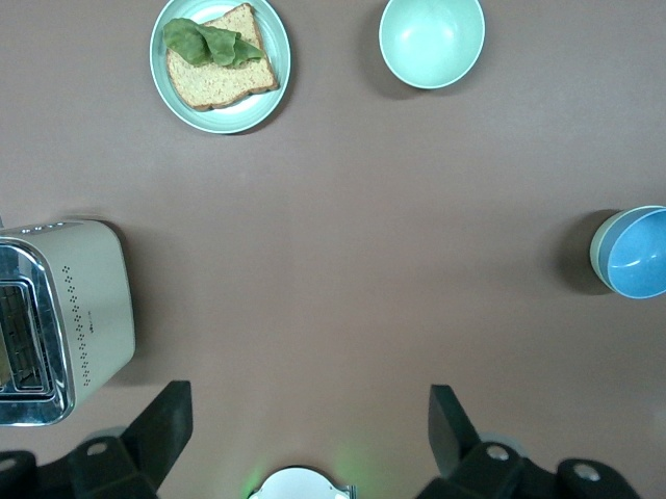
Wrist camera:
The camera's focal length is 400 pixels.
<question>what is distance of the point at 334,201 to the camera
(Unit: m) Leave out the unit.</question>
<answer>0.619</answer>
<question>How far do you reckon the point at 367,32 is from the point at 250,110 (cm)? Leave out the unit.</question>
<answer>20.0</answer>
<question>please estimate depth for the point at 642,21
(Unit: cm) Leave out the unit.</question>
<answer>55.1</answer>
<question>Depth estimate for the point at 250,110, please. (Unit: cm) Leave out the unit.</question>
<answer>58.6</answer>
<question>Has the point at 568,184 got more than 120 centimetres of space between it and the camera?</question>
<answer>No</answer>
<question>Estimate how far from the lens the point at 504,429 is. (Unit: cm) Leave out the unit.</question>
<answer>69.1</answer>
